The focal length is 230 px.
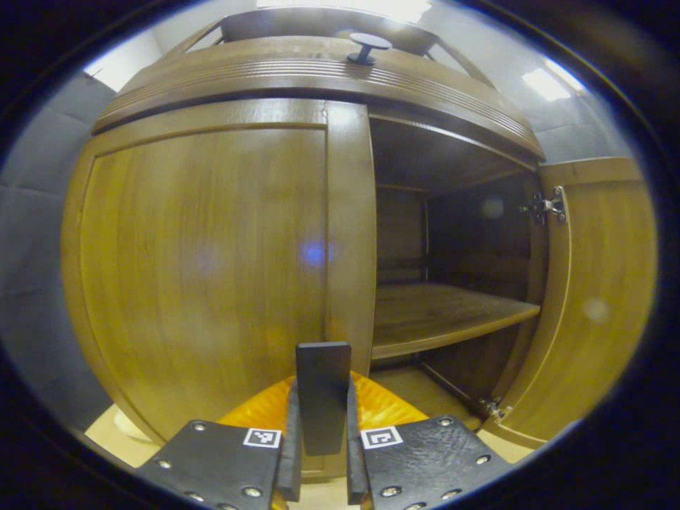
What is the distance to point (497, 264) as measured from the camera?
12.36 inches

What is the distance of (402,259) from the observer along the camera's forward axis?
546 millimetres

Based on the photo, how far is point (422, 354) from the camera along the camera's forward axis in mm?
517

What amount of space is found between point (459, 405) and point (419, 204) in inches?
21.34

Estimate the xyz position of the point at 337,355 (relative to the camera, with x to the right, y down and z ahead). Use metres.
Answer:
(0.000, 0.057, 0.103)

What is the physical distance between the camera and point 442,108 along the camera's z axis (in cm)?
16.5

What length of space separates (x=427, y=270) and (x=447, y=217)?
0.165 m

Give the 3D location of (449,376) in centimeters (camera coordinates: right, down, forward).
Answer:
(24.9, 29.5, 38.6)

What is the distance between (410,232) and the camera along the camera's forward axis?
0.549 meters

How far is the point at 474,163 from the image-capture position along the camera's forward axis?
0.274 m

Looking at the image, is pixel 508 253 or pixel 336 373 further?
pixel 508 253

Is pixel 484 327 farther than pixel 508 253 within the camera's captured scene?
No

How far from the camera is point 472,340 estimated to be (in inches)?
13.65

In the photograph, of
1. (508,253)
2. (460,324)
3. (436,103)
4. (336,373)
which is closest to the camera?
(336,373)

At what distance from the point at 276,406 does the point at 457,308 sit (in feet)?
0.874

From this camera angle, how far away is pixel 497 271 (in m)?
0.314

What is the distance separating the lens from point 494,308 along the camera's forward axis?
25.0cm

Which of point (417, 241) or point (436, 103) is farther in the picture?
point (417, 241)

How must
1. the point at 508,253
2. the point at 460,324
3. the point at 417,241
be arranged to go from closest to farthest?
the point at 460,324, the point at 508,253, the point at 417,241

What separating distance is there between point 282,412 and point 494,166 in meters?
0.407

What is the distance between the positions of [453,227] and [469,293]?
6.70 inches

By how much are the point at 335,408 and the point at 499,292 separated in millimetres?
342

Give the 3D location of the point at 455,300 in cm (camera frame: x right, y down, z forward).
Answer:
(18.1, 7.9, 31.5)
